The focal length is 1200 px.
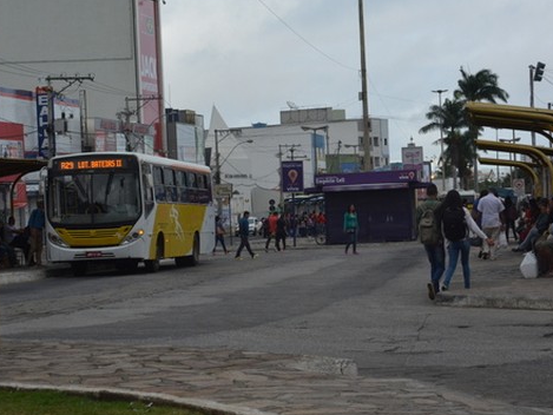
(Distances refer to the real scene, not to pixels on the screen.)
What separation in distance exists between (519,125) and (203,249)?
16.3m

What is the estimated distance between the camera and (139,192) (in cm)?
3101

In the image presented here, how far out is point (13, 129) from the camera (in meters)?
66.0

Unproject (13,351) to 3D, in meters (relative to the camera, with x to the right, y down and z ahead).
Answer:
(-2.70, 1.49, 12.40)

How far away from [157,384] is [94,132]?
6930cm

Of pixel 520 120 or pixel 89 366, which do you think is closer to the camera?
pixel 89 366

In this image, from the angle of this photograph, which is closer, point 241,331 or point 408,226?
point 241,331

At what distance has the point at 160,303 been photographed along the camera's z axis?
20119 mm

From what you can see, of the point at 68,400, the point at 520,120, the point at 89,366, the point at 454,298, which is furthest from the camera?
the point at 520,120

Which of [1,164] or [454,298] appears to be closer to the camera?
[454,298]

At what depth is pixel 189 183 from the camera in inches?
1441

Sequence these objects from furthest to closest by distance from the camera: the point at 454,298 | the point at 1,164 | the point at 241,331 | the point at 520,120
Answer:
the point at 1,164
the point at 520,120
the point at 454,298
the point at 241,331

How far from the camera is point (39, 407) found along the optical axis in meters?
8.25

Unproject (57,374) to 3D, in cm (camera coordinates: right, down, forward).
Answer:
(-190, 145, 1044)

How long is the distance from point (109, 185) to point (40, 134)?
35.6 metres

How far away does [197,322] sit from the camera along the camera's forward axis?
16.3 m

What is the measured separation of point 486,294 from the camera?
59.1ft

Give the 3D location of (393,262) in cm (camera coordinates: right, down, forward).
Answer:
(329, 155, 3371)

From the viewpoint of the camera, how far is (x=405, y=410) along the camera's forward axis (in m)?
8.59

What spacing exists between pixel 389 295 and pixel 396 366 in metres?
9.27

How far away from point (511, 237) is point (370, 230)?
7.09m

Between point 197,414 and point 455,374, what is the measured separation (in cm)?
344

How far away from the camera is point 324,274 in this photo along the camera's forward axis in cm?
2810
